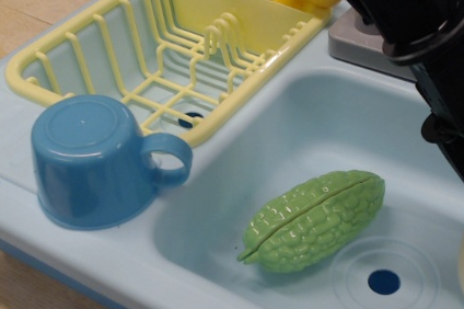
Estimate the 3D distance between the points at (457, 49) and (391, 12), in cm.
3.1
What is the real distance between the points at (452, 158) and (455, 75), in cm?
6.6
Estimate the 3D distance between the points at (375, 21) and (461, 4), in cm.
3.5
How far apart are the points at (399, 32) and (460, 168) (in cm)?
9.3
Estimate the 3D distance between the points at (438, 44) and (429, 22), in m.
0.010
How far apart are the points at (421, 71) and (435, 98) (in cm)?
1.6
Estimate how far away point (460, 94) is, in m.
0.274
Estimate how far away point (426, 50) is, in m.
0.257
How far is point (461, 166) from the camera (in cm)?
33.0
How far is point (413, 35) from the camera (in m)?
0.263
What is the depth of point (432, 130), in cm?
32.5
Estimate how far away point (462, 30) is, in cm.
25.6
